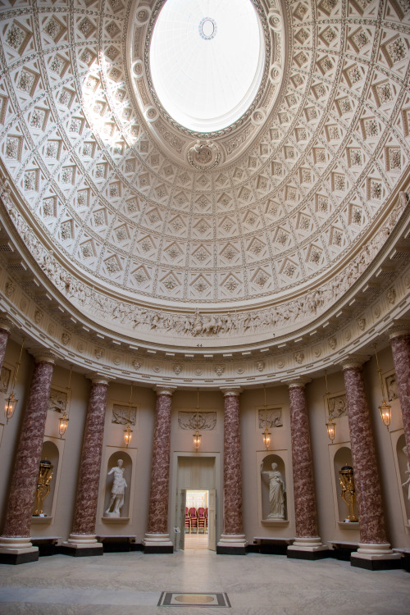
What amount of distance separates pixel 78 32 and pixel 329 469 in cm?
2229

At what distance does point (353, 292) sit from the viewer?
15422 millimetres

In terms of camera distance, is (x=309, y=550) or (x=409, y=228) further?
(x=309, y=550)

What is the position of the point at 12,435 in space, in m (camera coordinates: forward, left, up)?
(15.67, 7.57, -5.05)

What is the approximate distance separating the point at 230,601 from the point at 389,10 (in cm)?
1860

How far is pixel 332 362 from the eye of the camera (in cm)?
1791

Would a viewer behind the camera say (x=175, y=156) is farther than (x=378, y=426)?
Yes

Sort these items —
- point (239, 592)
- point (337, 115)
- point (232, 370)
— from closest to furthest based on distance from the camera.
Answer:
point (239, 592) < point (337, 115) < point (232, 370)

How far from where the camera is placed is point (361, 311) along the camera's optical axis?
1609 cm

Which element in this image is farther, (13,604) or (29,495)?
(29,495)

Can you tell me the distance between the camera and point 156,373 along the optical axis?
21.8 m

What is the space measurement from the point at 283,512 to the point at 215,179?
61.6ft

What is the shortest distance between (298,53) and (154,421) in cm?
1974

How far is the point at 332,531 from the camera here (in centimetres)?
1758

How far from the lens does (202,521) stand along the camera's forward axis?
32.7 meters

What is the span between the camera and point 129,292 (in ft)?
75.0

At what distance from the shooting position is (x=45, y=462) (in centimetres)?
1708

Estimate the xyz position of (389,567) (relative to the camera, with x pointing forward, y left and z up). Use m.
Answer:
(13.34, -6.17, -8.73)

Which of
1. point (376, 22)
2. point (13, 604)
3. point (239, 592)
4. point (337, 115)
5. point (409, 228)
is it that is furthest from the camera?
point (337, 115)

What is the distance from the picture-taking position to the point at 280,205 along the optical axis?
22.7 m

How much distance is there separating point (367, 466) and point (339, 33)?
1753 centimetres

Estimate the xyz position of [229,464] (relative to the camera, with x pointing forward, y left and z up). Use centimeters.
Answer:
(2011, -122, -794)

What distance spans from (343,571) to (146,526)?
1036 cm
